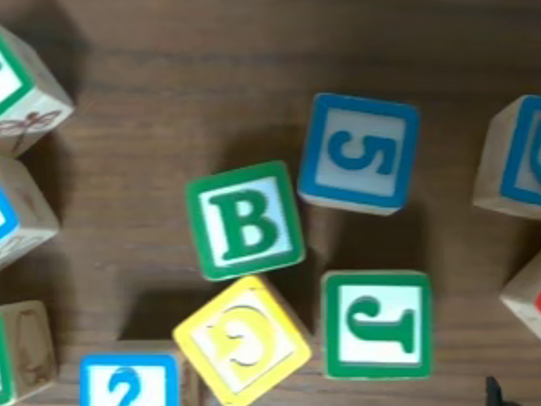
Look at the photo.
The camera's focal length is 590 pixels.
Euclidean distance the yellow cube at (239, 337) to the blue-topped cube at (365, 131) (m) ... 0.069
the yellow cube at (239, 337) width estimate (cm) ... 3.2
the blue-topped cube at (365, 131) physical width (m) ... 0.031
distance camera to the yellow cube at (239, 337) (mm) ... 172
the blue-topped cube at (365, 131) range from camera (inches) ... 6.7
